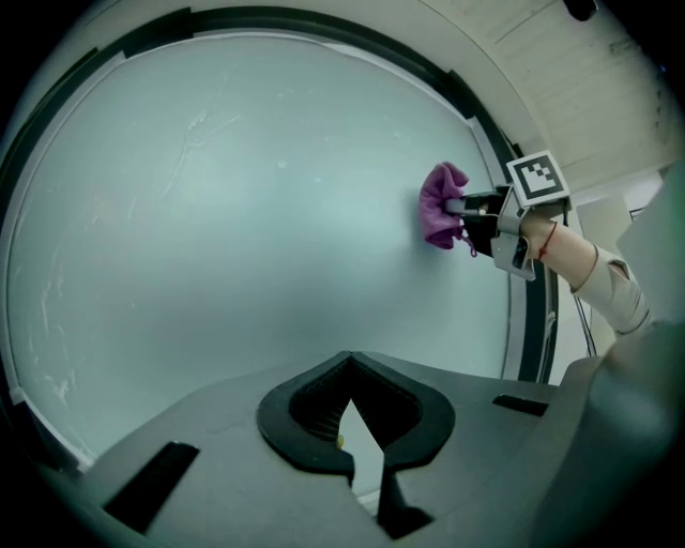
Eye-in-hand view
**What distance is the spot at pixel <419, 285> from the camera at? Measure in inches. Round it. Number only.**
9

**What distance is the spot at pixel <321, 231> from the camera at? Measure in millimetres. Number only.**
184

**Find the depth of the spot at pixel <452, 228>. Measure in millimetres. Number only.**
230

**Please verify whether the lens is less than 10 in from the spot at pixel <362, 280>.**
Yes

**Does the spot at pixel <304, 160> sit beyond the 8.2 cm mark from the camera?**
Yes

